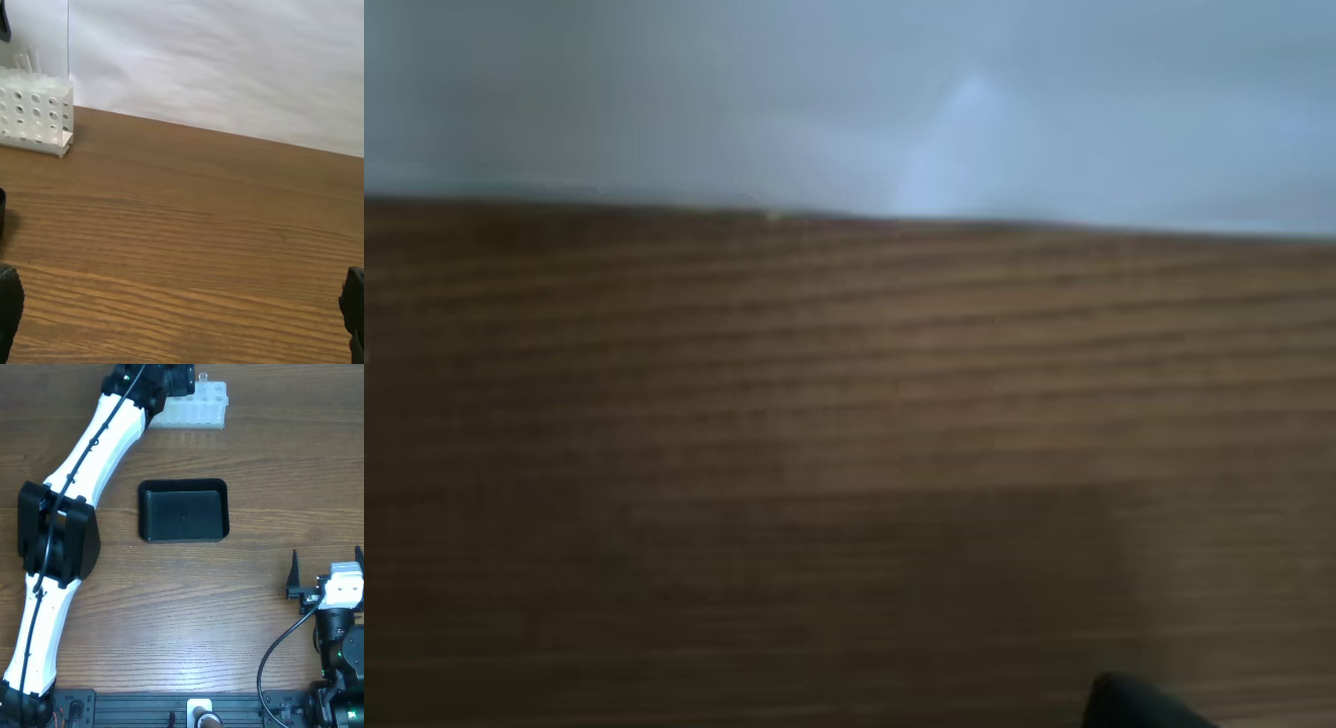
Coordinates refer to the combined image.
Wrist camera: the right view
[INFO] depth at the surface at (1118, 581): 10 in.
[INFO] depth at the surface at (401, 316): 9 in.
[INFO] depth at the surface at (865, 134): 10 in.
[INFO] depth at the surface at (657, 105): 9 in.
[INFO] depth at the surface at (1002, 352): 11 in.
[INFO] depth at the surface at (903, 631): 9 in.
